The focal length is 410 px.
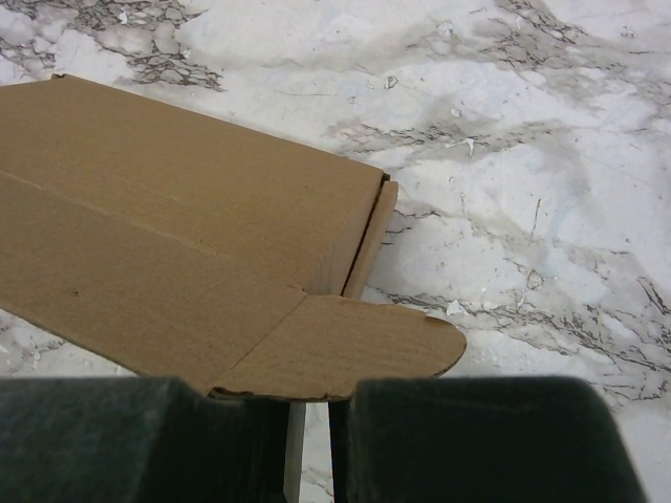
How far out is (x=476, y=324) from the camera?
0.21 meters

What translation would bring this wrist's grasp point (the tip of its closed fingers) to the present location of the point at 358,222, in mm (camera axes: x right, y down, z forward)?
(14, -30, 3)

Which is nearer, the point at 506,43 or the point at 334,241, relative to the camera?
the point at 334,241

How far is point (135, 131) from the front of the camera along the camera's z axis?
0.17m

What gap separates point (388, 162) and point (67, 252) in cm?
17.1

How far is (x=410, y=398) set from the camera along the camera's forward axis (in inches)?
1.30

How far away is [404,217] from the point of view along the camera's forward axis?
0.23 m

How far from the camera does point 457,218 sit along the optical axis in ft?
0.73

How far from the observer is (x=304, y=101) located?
0.24 m

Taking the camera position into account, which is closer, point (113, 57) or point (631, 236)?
point (631, 236)

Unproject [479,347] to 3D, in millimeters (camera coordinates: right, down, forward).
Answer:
(73, 48, 211)

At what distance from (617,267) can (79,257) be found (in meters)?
0.23

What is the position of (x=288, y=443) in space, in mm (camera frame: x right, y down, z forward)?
(-9, 35, 76)

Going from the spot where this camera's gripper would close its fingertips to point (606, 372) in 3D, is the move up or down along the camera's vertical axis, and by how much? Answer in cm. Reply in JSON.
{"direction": "down", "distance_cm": 4.1}

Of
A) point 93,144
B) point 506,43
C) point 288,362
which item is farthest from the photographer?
point 506,43

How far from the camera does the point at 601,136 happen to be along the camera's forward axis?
0.22m

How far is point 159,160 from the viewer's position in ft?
0.50

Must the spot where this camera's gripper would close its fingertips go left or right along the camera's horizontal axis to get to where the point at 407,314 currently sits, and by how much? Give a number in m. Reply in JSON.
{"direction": "right", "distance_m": 0.023}

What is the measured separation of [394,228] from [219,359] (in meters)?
0.16

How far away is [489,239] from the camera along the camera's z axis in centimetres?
21.8

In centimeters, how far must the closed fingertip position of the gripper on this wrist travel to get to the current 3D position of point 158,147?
8.8

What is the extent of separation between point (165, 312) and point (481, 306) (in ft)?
0.56

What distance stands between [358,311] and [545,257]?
157 mm

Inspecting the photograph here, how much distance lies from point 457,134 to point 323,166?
0.311ft

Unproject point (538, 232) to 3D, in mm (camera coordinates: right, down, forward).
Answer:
(105, -11, 215)

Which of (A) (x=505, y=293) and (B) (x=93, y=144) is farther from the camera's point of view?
(A) (x=505, y=293)

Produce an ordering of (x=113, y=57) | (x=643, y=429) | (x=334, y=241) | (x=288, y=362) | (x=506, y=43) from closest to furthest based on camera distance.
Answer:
(x=288, y=362)
(x=334, y=241)
(x=643, y=429)
(x=506, y=43)
(x=113, y=57)
